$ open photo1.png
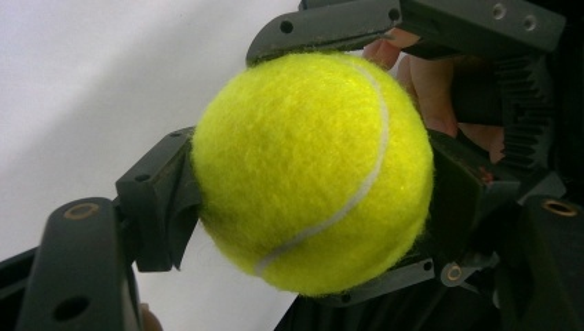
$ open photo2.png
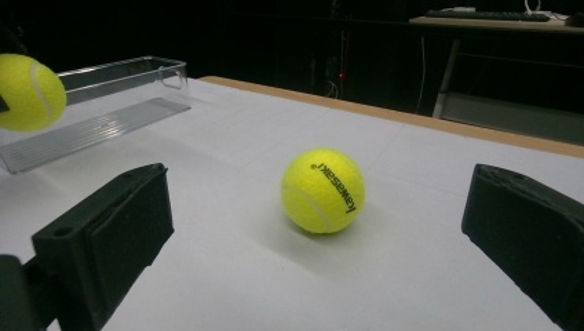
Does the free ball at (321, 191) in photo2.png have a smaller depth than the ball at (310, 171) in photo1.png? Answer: no
